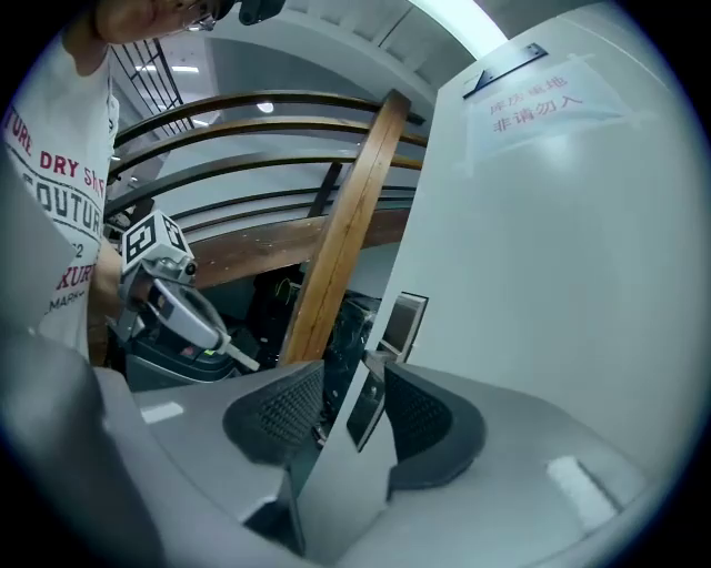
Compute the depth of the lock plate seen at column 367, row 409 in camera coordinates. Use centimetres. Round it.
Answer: 28 centimetres
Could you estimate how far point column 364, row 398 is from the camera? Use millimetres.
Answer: 300 millimetres
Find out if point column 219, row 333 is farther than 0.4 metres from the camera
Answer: no
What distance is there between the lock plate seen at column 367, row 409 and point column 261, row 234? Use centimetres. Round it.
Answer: 73 centimetres
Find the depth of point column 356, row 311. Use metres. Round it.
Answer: 1.12 metres
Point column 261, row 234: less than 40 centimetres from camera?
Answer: no
